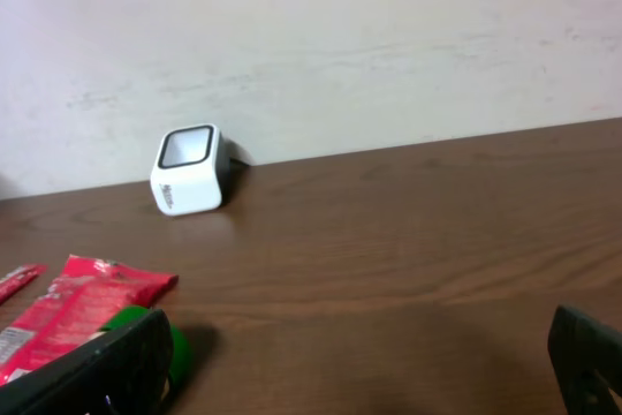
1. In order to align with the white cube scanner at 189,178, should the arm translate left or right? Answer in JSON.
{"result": "left"}
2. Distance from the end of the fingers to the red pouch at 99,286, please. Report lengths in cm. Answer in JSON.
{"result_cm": 34.2}
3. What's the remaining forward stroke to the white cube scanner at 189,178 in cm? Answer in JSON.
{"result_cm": 38.0}
